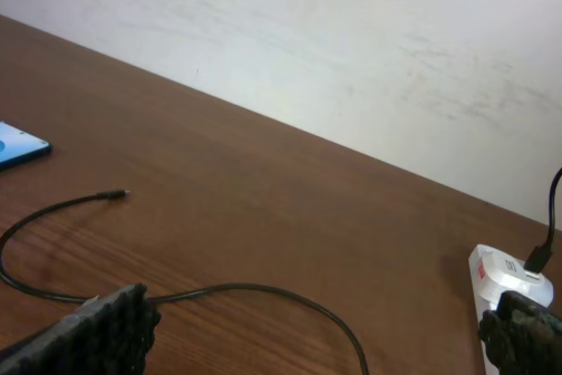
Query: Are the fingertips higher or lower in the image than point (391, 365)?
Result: higher
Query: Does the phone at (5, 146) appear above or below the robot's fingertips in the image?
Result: above
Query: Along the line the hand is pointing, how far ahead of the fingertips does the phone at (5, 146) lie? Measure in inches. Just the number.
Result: 10.3
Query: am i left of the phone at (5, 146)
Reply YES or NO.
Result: NO
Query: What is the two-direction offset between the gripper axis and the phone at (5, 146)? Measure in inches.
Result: 12.6 to the left and 2.1 down
